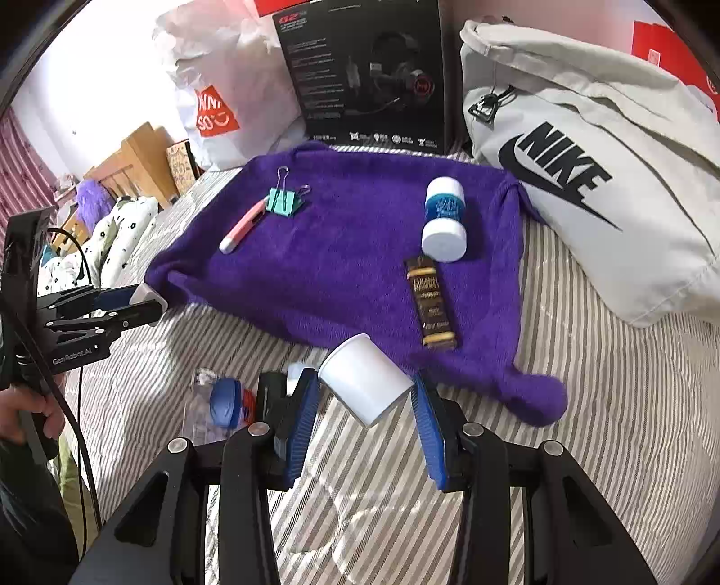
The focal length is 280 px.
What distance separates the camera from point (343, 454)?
0.538ft

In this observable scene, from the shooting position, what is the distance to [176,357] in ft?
0.737

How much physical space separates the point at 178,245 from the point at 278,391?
0.207 meters

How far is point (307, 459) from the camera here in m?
0.165

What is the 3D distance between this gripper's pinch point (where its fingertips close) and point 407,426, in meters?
0.063

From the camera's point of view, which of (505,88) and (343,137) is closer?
(505,88)

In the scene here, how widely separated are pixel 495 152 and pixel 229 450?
0.318 m

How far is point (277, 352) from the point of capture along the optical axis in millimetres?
211

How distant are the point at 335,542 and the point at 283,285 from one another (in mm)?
209

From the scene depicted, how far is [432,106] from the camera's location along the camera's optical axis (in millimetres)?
261

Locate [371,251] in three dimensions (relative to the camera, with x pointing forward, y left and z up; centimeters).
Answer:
(24.2, -0.5, 4.9)

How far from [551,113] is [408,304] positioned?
223 mm

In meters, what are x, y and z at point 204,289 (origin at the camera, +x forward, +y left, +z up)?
(0.214, 0.142, 0.015)

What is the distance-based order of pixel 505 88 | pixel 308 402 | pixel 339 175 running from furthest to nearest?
pixel 339 175, pixel 505 88, pixel 308 402

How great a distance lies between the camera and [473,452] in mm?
68

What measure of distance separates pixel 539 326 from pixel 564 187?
0.392ft

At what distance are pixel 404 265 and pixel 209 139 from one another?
1.218 ft

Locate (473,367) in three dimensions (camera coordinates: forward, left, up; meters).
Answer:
(0.143, -0.060, -0.034)

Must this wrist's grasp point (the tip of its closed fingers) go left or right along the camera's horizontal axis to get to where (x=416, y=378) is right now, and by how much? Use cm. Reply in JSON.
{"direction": "right", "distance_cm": 2.0}

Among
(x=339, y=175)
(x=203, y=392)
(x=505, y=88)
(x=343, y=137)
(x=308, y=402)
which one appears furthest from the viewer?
(x=343, y=137)

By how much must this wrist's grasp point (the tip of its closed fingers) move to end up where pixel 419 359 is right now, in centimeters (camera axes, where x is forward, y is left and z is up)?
(2.3, -2.9, 0.6)

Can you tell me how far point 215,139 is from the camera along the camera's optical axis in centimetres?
32.3

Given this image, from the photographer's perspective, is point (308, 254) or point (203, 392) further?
point (308, 254)

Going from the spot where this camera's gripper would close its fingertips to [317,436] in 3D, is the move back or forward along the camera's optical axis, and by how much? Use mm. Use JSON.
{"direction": "forward", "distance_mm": 43}

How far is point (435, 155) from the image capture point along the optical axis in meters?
0.322

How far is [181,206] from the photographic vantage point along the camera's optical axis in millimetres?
382

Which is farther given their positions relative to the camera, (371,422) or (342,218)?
(342,218)
